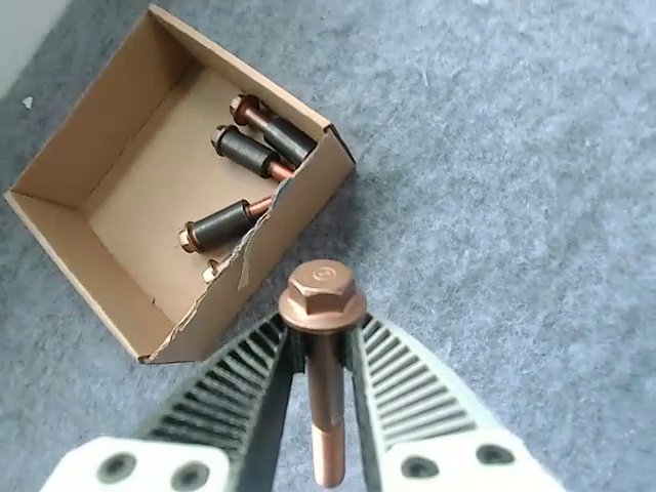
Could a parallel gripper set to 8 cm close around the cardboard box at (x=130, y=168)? No
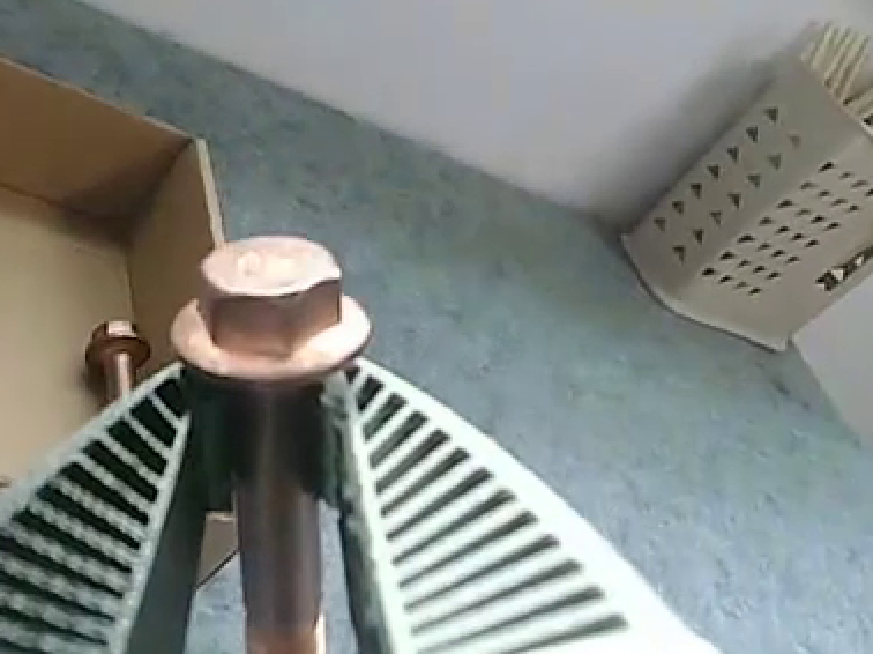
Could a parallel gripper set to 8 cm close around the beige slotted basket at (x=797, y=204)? No
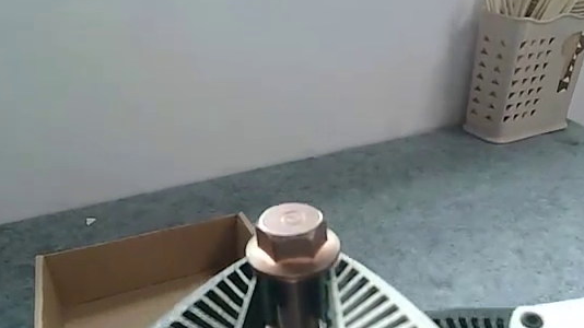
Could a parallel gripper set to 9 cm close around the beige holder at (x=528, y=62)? No
